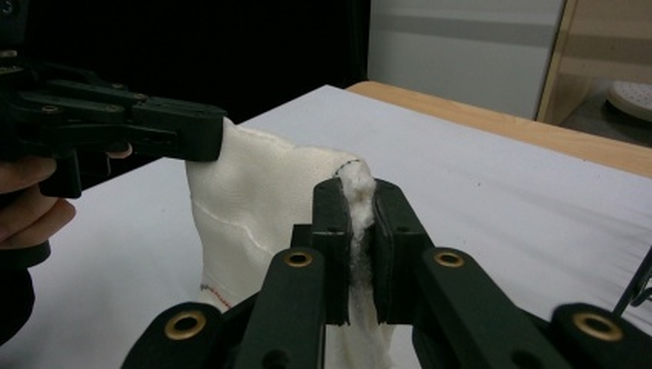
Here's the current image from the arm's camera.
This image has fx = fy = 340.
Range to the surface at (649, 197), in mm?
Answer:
285 mm
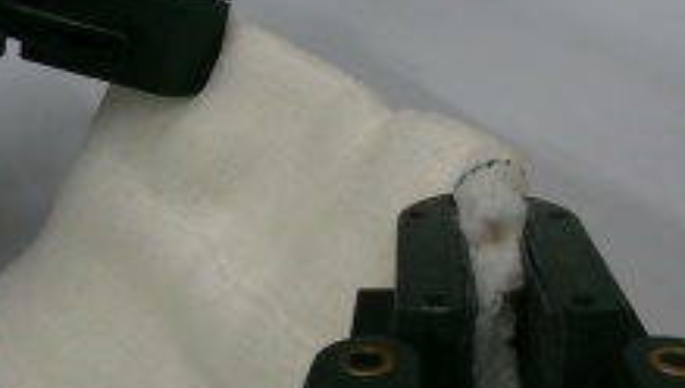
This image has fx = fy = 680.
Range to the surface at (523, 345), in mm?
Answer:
84 mm
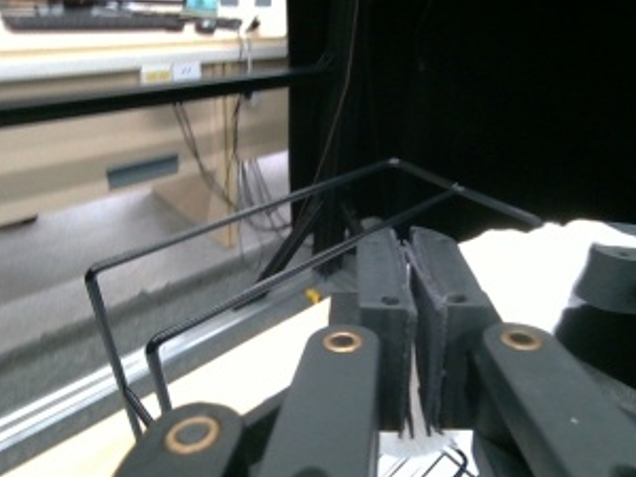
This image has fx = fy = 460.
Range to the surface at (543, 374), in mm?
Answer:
58 mm
